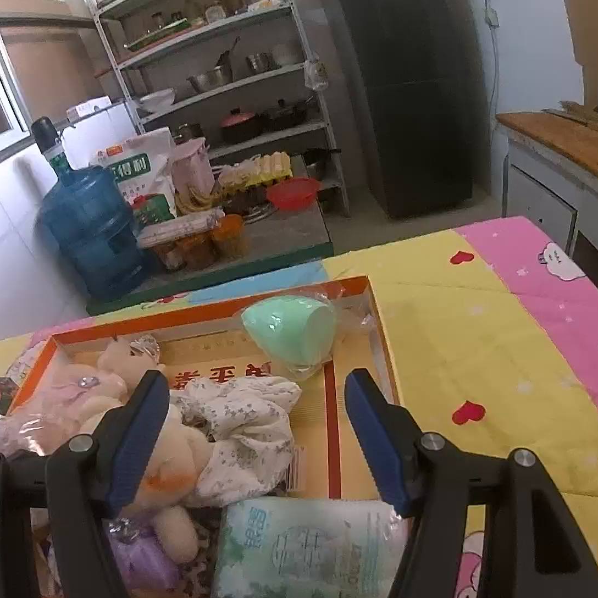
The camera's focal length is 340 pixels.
The green sponge egg at (291, 332) is how far from the camera (cm)? No need to be exact.
=> 19 centimetres
Is the green sponge egg at (291, 332)'s width under 2 centimetres? Write 1 for yes and 0 for no.
=> 0
If I drew a straight line from the green sponge egg at (291, 332) to the pale green tissue pack at (307, 557), how long would it be (cm)? No need to be exact.
=> 12 centimetres
Can you tell me which is farther away, the pale green tissue pack at (307, 557) or the quilt at (510, 343)?
=> the quilt
